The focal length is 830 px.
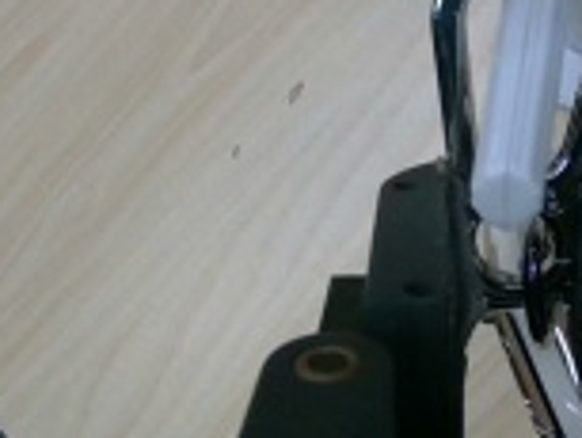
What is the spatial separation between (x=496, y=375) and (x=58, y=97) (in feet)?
0.678

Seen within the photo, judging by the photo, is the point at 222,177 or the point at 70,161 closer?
the point at 222,177

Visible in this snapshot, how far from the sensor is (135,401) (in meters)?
0.352

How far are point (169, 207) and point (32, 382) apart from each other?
0.316 feet

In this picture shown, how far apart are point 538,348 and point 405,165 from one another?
0.678ft

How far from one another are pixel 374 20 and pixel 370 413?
25.5 centimetres

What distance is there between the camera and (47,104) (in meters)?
0.358

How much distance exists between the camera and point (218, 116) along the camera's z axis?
33.0 centimetres

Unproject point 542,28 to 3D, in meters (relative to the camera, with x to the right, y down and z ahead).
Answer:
(0.028, -0.021, 0.088)

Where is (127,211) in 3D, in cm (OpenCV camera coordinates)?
(-6.3, -0.4, 34.8)

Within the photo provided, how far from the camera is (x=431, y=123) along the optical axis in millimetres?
299

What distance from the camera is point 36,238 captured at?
0.364 m

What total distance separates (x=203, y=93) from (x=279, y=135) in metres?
0.036

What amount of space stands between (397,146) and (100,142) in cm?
12.3

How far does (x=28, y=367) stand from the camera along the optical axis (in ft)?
1.214

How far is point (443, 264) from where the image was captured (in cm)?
8.3

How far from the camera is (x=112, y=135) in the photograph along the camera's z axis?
0.348 meters

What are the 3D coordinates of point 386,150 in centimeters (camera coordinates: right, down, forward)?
(3.6, -2.6, 30.6)

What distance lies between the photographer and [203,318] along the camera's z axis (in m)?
0.338
